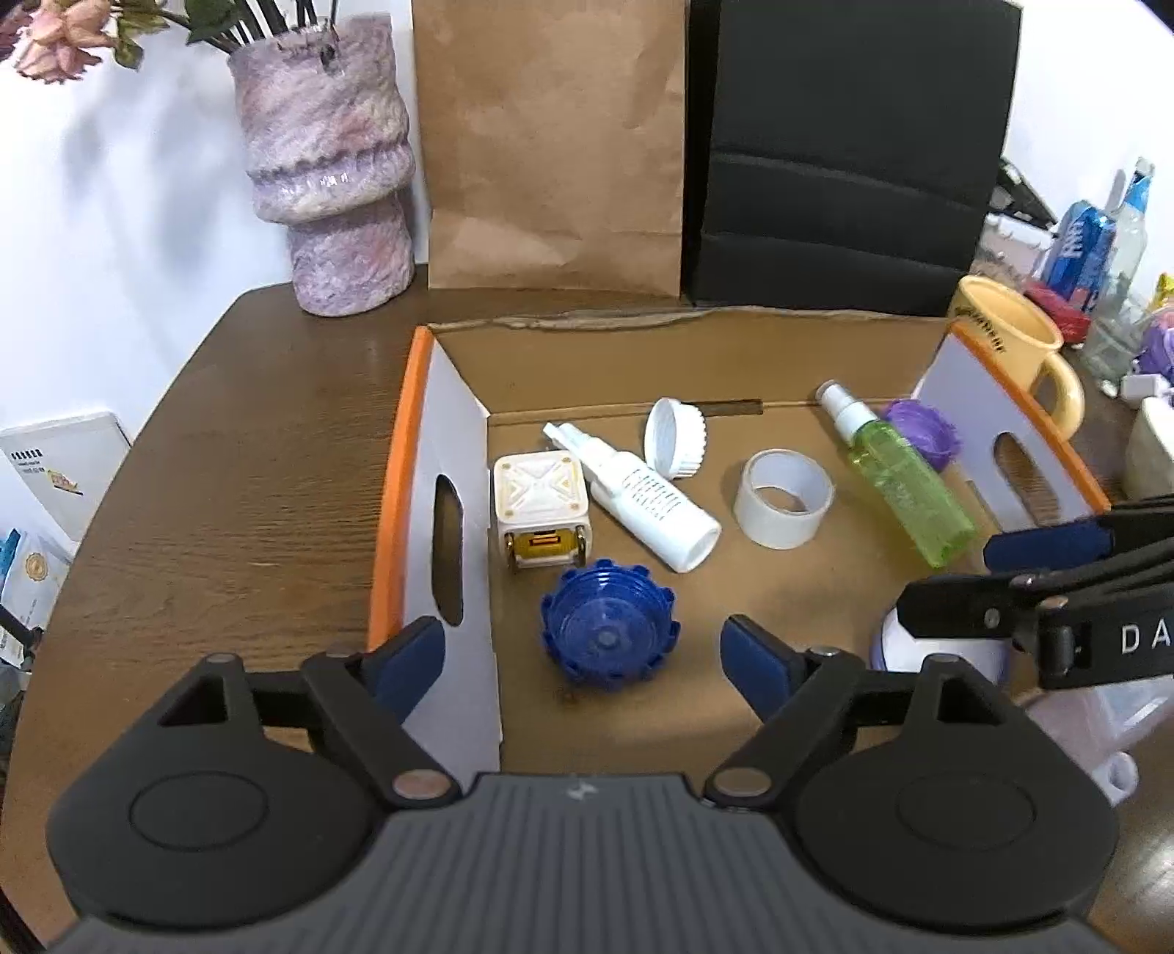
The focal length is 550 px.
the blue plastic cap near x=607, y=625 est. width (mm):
52
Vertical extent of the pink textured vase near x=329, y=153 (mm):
214
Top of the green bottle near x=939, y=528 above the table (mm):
30
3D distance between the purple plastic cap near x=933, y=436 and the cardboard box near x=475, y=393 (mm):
270
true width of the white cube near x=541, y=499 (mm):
39
